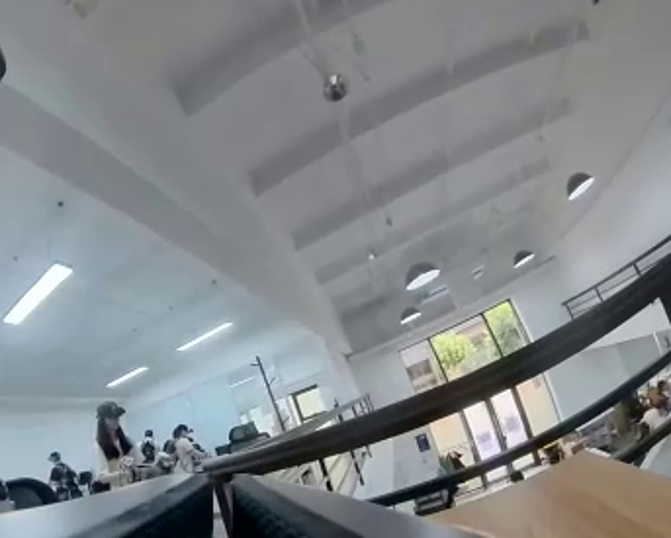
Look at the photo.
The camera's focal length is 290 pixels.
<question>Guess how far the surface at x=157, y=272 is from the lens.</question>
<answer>about 3.98 meters</answer>
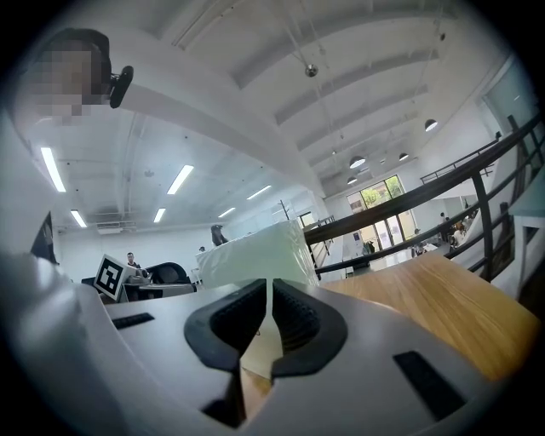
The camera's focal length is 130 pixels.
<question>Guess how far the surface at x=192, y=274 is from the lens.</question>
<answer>about 5.25 meters</answer>
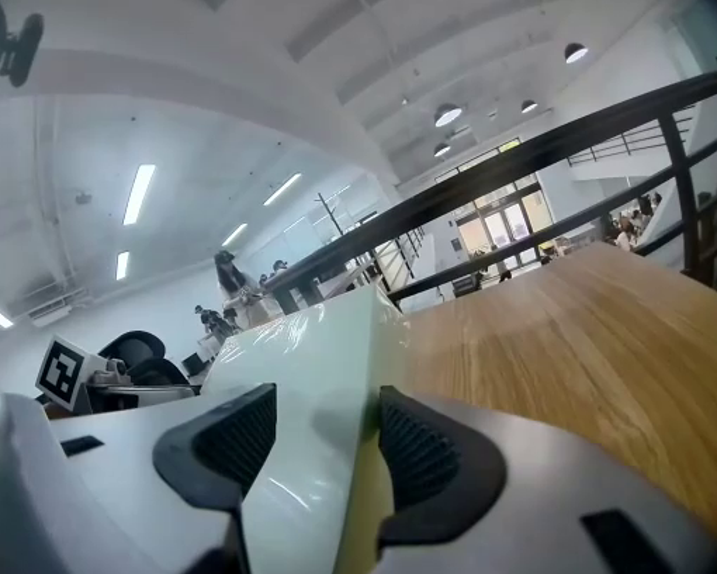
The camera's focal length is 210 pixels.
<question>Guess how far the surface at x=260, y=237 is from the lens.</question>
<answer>about 6.38 meters</answer>
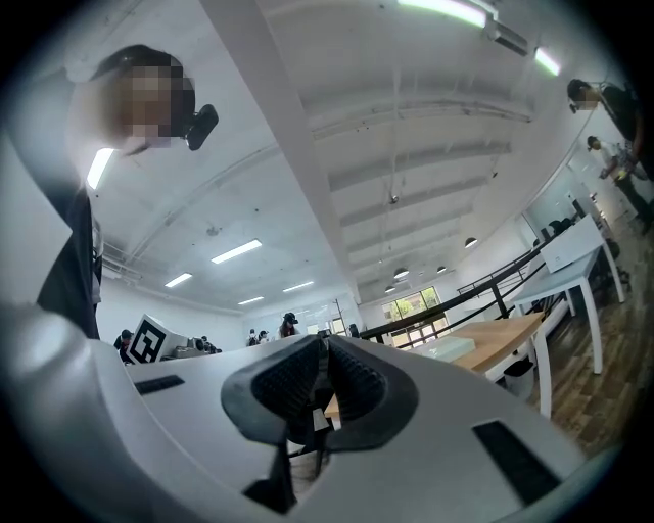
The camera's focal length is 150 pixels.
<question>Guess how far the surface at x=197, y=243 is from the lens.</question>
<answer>about 3.39 meters</answer>
